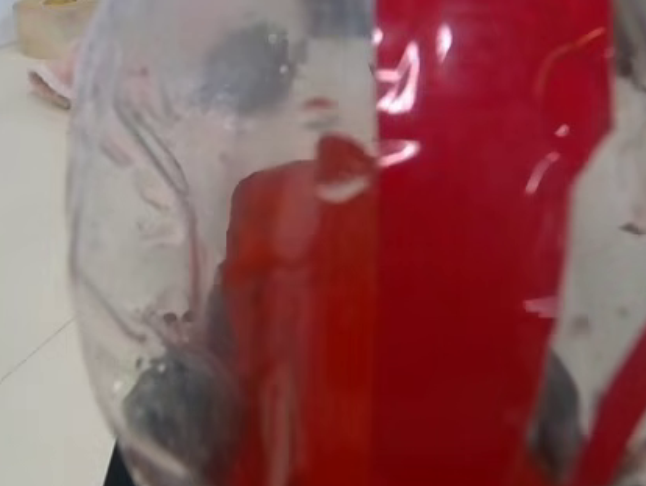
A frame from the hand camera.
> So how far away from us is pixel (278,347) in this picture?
The distance from the camera to pixel (278,347) is 3.5 in.
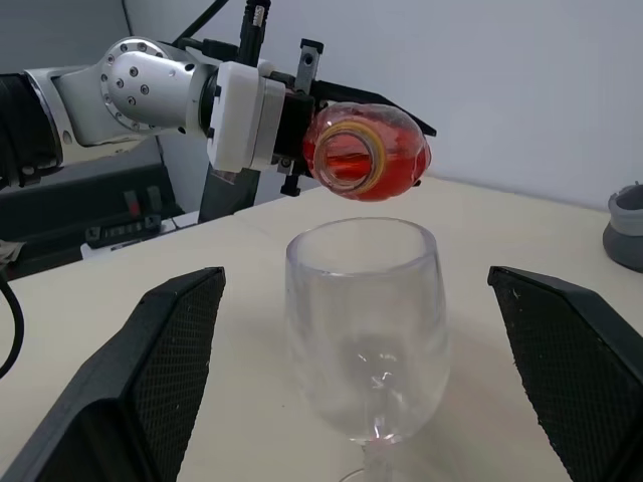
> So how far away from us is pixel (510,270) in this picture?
The distance from the camera to pixel (510,270) is 3.8 in.
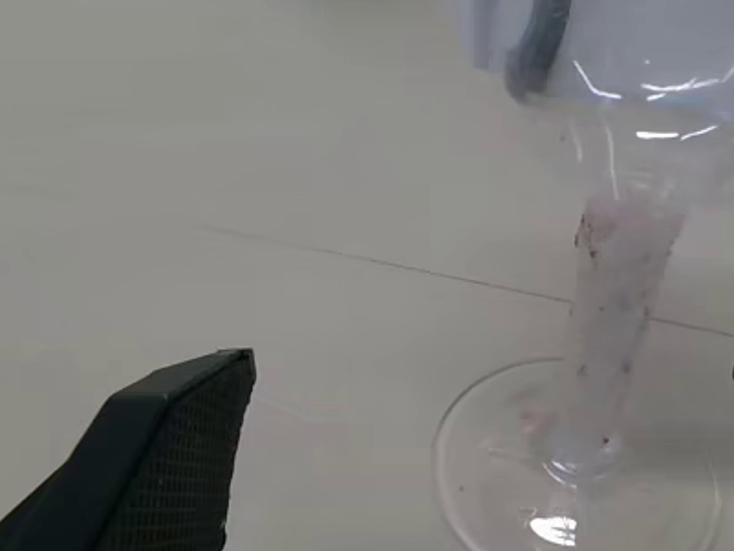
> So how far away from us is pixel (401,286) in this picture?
The distance from the camera to pixel (401,286) is 9.0 in.
